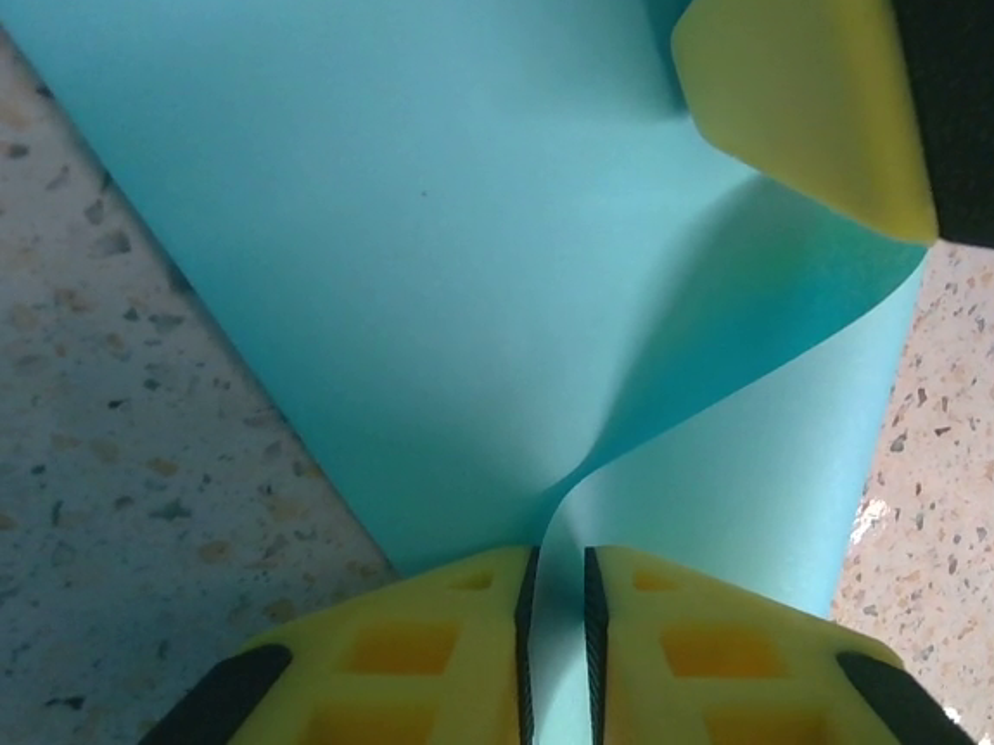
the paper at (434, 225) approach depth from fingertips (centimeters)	1.1
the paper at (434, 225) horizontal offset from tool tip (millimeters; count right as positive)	-16
